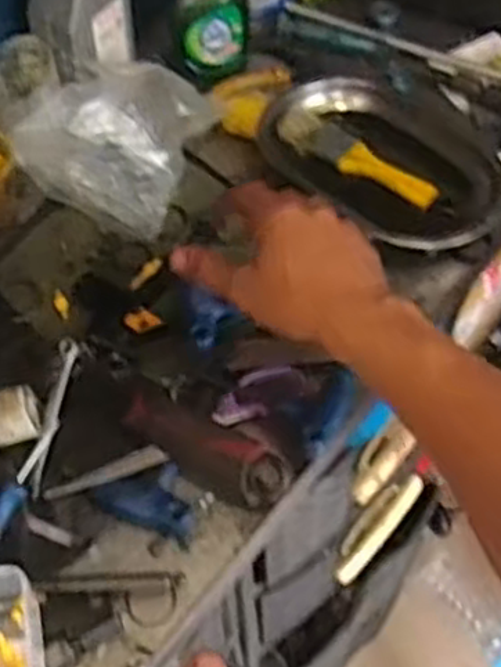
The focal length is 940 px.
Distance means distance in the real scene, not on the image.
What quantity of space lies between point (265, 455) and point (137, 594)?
128 mm

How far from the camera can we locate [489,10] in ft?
3.09

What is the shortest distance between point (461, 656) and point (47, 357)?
0.95 m

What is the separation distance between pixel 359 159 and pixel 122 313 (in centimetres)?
25.1

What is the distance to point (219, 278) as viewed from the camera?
60.2 cm

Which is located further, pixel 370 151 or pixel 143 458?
pixel 370 151

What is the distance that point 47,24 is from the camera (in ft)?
2.56

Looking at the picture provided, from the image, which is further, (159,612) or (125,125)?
(125,125)

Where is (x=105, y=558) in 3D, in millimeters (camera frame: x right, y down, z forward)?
(-102, 158, 660)

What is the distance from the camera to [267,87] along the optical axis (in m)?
0.89

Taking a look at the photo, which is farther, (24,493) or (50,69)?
(50,69)

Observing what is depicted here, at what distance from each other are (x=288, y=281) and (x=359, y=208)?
9.76 inches

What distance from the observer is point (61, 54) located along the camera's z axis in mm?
799

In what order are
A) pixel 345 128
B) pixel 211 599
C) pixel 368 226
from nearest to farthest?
pixel 211 599 < pixel 368 226 < pixel 345 128

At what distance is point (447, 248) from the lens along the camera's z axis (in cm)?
77.2

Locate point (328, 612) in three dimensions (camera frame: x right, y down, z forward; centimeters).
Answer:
(9.1, 32.9, 112.4)

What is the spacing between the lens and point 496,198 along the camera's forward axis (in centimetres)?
79.8

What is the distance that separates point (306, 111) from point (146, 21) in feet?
0.64

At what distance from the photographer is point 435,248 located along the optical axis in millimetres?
774

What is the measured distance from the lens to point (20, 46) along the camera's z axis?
81.0 centimetres

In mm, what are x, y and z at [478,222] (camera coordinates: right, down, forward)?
(184, -91, 776)

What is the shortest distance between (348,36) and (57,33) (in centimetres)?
30.0

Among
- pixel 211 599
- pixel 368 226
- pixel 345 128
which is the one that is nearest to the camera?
pixel 211 599
